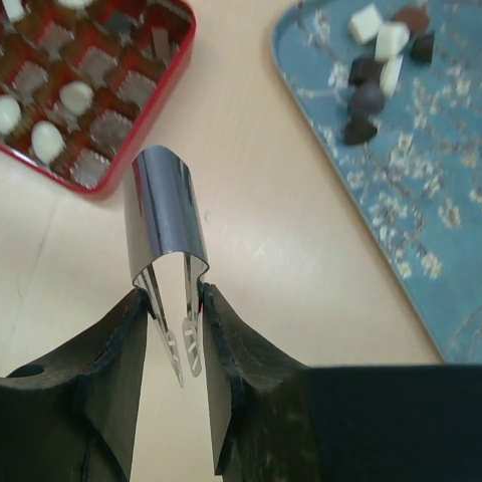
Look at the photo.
Suppose a toy car drives from the red box at (24,59) straight to the photo's left side. Does it have to cross the middle of the photo?
Options: no | yes
=> no
If you stood in front of the camera looking at it, would the red box at (24,59) be on your right?
Options: yes | no
=> yes
